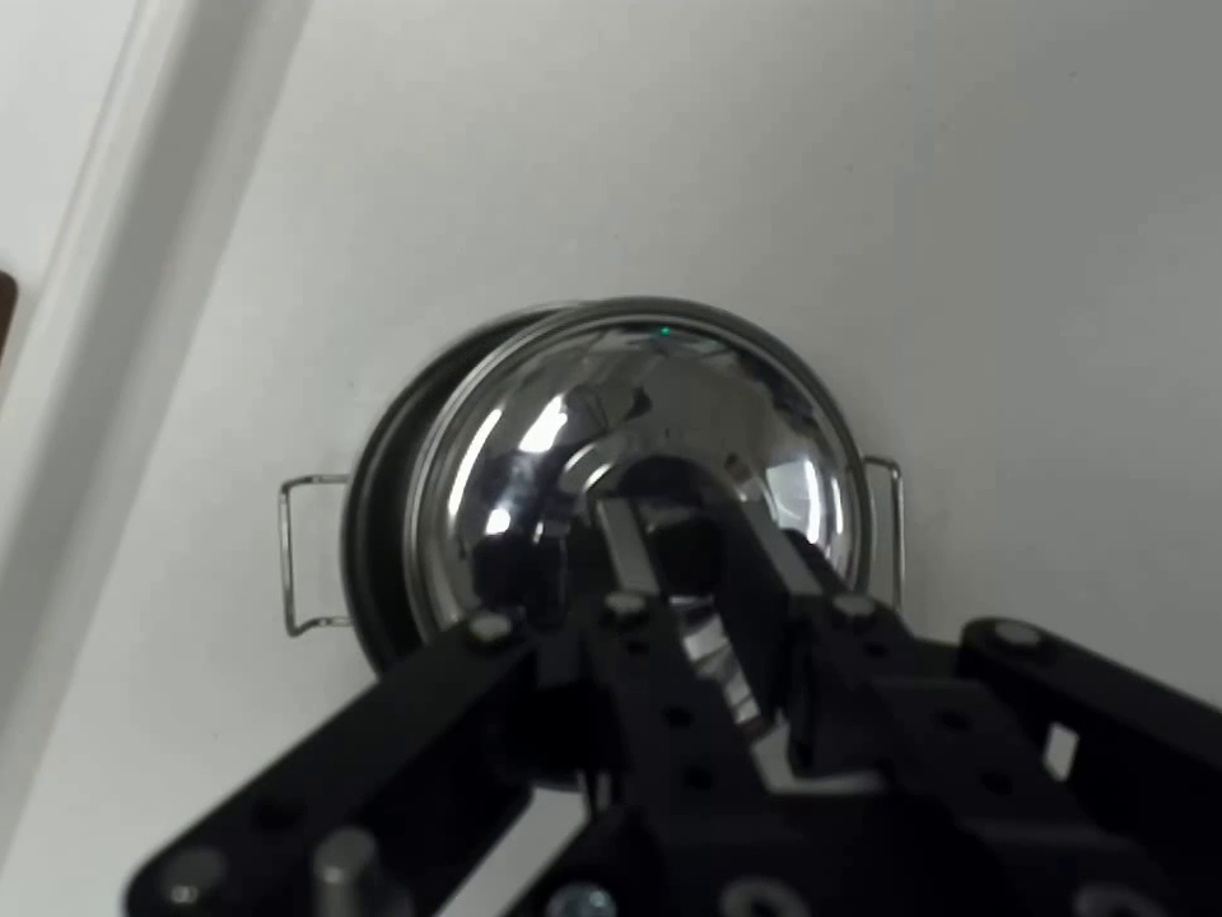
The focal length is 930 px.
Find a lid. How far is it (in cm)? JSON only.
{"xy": [639, 399], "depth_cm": 18.5}
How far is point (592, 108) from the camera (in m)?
0.222
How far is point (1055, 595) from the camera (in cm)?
22.7
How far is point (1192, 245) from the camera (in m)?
0.220
